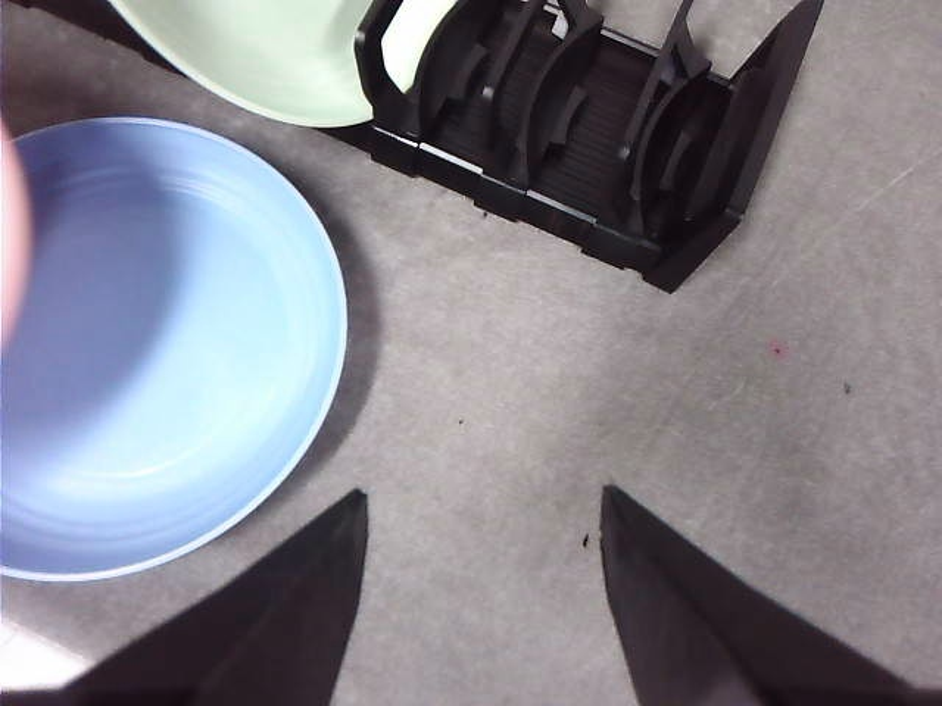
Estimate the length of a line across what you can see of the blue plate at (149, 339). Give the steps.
Actual size ~ 18.9 cm
Edges: (173, 122), (173, 559)
Size in pixels = 559 - 122 = 437 px
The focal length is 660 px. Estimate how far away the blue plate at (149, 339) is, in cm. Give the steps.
Depth = focal length * actual size / size in pixels = 660 * 18.9 / 437 = 28.5 cm
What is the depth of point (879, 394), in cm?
32.2
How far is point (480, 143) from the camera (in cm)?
32.1
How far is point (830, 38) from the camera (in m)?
0.379
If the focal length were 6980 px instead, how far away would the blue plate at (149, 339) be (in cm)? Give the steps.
Depth = focal length * actual size / size in pixels = 6980 * 18.9 / 437 = 301.9 cm
